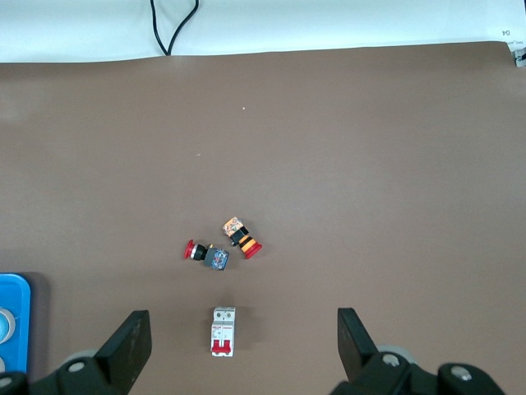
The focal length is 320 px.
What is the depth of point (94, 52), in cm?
63.3
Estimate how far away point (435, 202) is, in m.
0.626
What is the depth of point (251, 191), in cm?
61.6
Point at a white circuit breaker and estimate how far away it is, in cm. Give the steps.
Pixel: (222, 345)
Endpoints: (221, 355), (223, 307)
Apparent span = √((223 - 221)² + (355 - 307)²) = 48 px
Actual span ≈ 7.7 cm
Depth = focal length · actual span / apparent span = 320 · 7.7 / 48 = 51.3 cm
